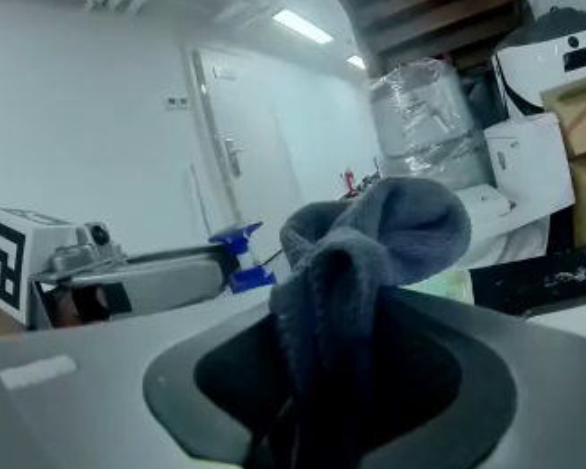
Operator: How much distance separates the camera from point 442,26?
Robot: 1.391 metres.
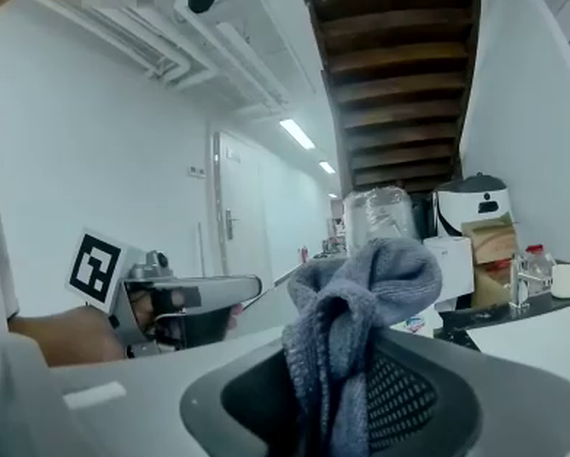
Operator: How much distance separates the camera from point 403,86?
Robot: 1.458 metres.
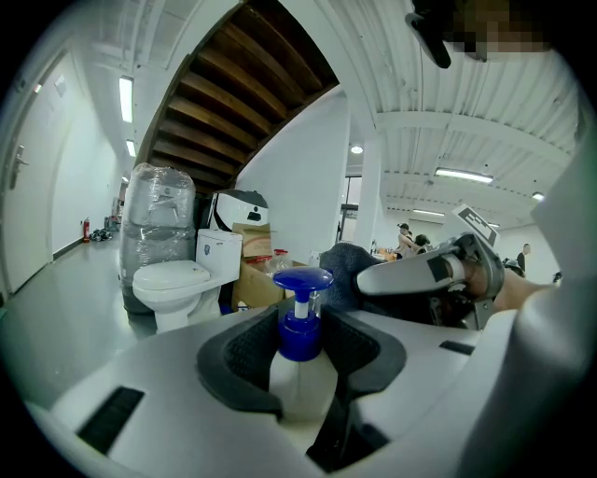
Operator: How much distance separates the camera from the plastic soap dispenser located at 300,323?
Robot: 0.094 metres.
